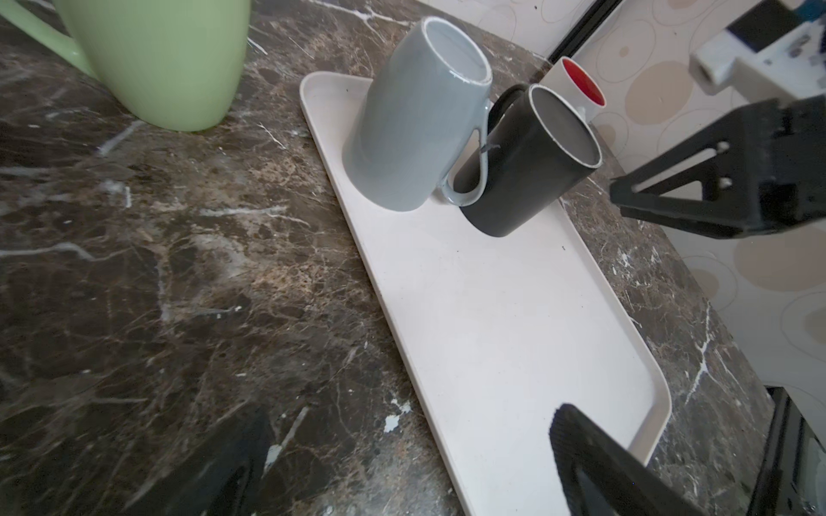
Question: Would you say the white mug at <566, 79> is less than 90 cm from the gripper's fingertips? (yes/no)
Answer: yes

Question: Compute the up-down displacement of the green mug at <164, 50> from the gripper's pointing axis in the gripper's frame. Measure in cm.
Answer: up by 10.9 cm

Question: What is the Euclidean distance from the gripper fingertips to the tray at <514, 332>, in cm?
Answer: approx. 17.3 cm

